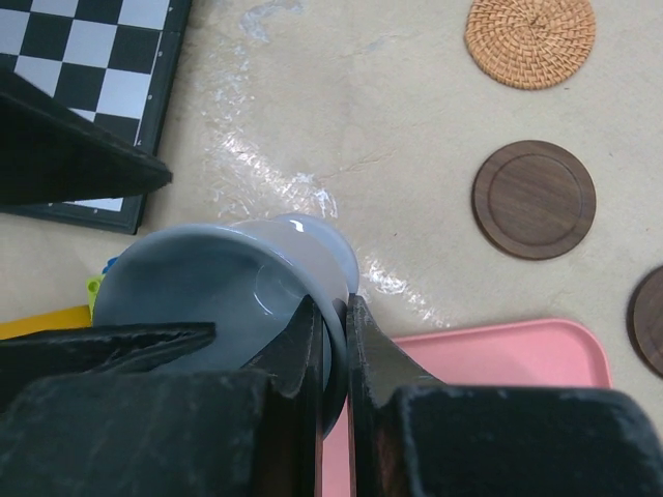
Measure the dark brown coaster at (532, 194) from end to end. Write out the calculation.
Real size ≈ 8.8 cm
Opposite edges: (473, 200), (595, 200)
Size in the image = 595 − 473 = 122 px
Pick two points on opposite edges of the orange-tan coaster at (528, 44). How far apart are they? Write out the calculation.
Real size ≈ 9.6 cm
Opposite edges: (466, 44), (593, 44)
Size in the image = 593 − 466 = 127 px
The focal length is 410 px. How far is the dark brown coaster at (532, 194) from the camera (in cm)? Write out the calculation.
Depth = focal length × real size ÷ size in the image = 410 × 8.8 ÷ 122 = 29.6 cm
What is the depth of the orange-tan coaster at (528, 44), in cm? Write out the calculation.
Depth = focal length × real size ÷ size in the image = 410 × 9.6 ÷ 127 = 31.0 cm
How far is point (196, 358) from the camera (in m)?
0.163
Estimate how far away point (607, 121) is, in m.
0.308
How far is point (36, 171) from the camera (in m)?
0.124
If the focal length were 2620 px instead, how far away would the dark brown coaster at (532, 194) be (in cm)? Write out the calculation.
Depth = focal length × real size ÷ size in the image = 2620 × 8.8 ÷ 122 = 189.0 cm
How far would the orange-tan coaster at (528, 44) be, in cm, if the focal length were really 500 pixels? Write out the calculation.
Depth = focal length × real size ÷ size in the image = 500 × 9.6 ÷ 127 = 37.8 cm
